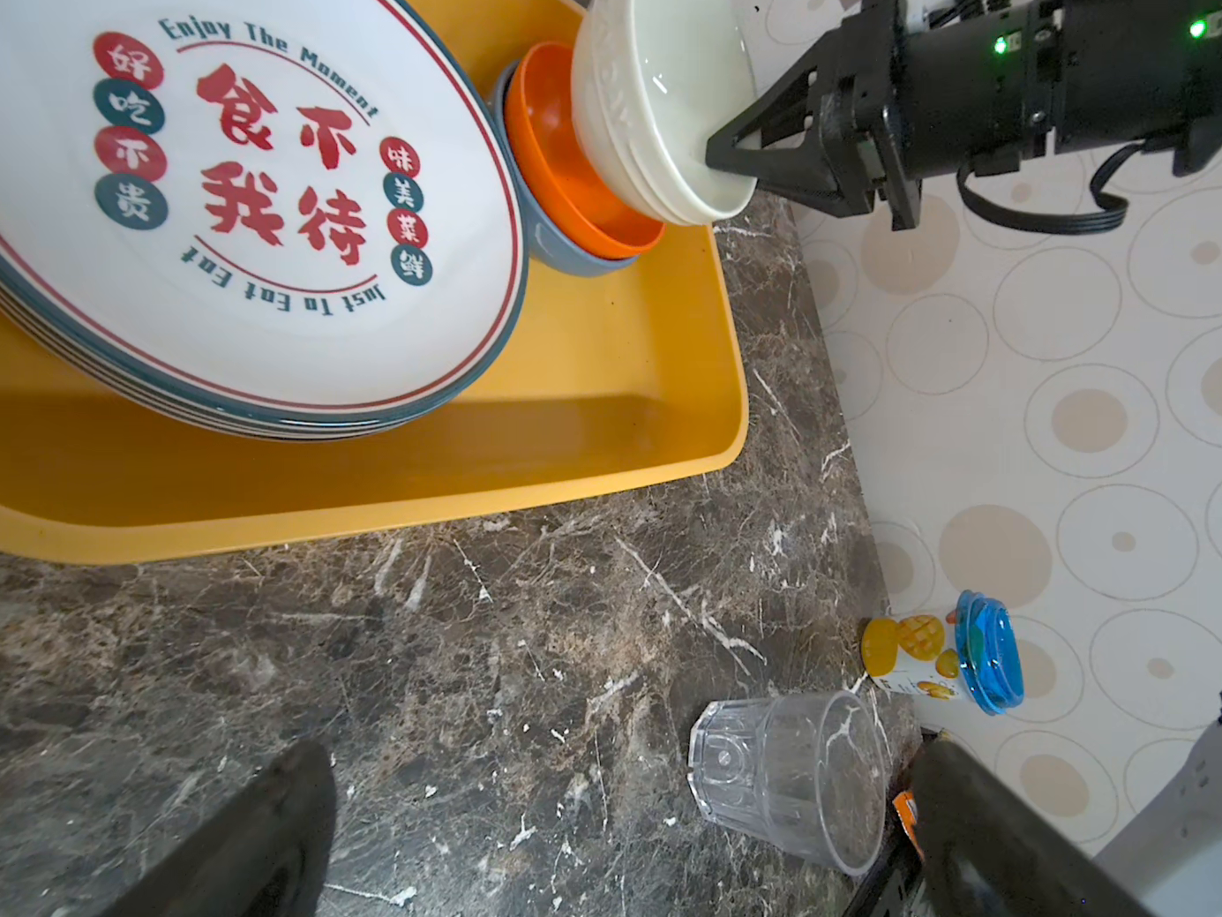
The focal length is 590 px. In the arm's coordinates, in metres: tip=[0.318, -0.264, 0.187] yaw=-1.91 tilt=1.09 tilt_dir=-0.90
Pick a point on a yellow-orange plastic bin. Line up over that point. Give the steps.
Yellow-orange plastic bin: pixel (17, 454)
Going straight down, the gripper lands at: (252, 737)
Offset right in the picture ≈ -0.081 m
Offset up in the picture ≈ 0.075 m
Picture right, in the arm's axes = (cos(yaw), sin(yaw)) = (cos(-1.91), sin(-1.91)) = (-0.333, -0.943)
Picture up, in the arm's axes = (-sin(yaw), cos(yaw)) = (0.943, -0.333)
Move = offset right × picture right + offset up × picture up = -0.081 × (-0.333, -0.943) + 0.075 × (0.943, -0.333) = (0.098, 0.051) m
Goal = tip + move = (0.318, -0.264) + (0.098, 0.051) = (0.416, -0.213) m
Length of the move = √(0.098² + 0.051²) = 0.110 m
Lined up before the move (within 0.02 m)? 0.110 ≥ 0.02, so no
